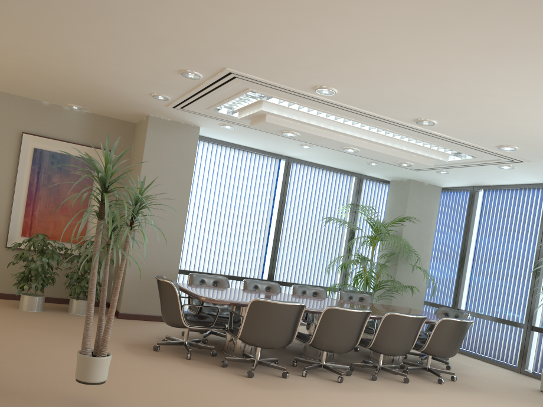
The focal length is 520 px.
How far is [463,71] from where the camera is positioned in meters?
4.35

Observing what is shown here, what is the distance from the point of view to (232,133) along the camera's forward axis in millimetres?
8220

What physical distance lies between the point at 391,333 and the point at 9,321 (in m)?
4.65

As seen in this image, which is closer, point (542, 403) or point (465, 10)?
point (465, 10)

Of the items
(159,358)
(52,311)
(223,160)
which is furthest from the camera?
(223,160)

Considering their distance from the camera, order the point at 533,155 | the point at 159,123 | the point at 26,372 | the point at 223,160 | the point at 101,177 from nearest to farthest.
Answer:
the point at 101,177, the point at 26,372, the point at 533,155, the point at 159,123, the point at 223,160

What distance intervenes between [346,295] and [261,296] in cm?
232

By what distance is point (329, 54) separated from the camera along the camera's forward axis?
4424mm

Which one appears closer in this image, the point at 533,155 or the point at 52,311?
the point at 533,155

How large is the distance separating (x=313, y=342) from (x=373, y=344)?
84 cm

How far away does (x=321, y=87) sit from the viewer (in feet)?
17.3

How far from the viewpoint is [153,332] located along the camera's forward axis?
22.6ft

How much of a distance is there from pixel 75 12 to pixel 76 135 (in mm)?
4117

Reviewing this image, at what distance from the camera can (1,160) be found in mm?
7702

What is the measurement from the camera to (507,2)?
10.5 ft

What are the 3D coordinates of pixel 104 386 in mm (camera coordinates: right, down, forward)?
(-1430, 1568, 4316)

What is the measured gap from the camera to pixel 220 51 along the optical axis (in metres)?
4.74

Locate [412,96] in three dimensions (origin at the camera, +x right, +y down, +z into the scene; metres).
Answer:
(1.36, -1.02, 5.16)

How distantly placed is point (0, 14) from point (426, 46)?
141 inches

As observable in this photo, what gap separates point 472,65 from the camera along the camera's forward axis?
4.20 metres

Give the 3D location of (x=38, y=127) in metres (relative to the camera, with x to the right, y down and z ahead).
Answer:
(-3.52, -1.15, 7.94)

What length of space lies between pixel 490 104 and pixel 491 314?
5.06m

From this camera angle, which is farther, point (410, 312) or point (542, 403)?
point (410, 312)
